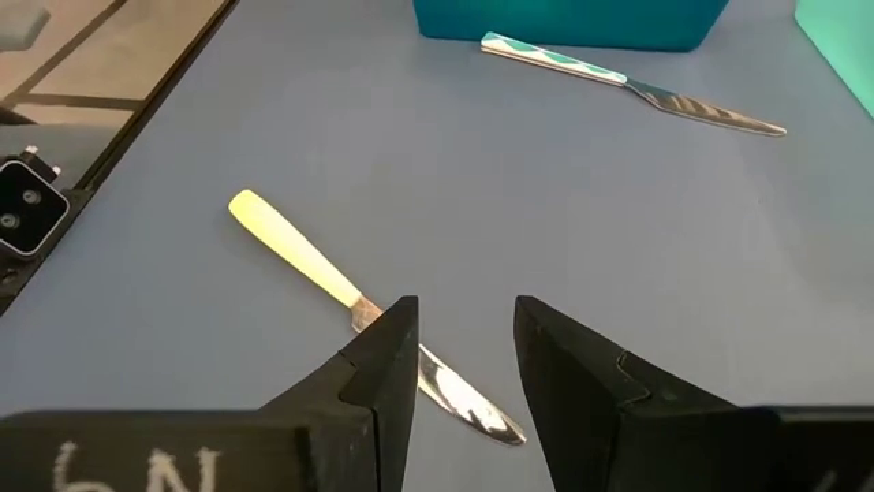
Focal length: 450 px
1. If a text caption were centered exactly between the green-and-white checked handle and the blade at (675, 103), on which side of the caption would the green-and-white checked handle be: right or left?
Left.
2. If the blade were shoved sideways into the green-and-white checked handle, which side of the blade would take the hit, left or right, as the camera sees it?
Left.
